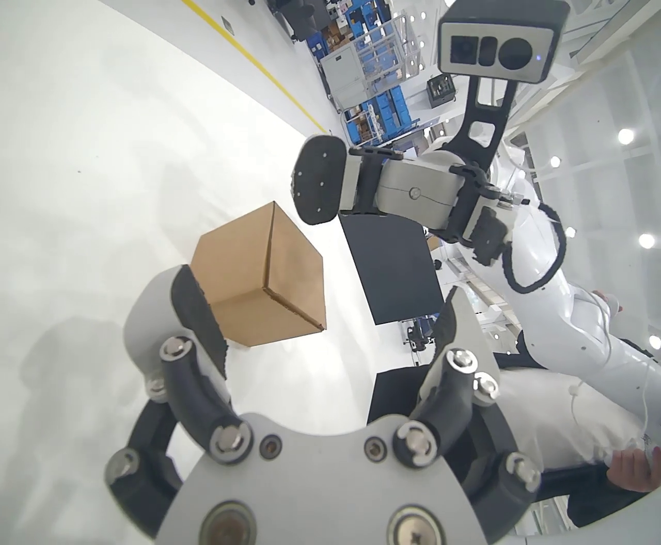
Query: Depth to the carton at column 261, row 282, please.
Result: Estimated at 14.7 cm.
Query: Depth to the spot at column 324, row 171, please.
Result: Estimated at 15.7 cm.
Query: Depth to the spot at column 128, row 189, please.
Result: Estimated at 17.0 cm.
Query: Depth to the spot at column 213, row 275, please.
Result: Estimated at 17.5 cm.
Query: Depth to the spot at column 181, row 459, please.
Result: Estimated at 14.7 cm.
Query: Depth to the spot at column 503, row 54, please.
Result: Estimated at 12.7 cm.
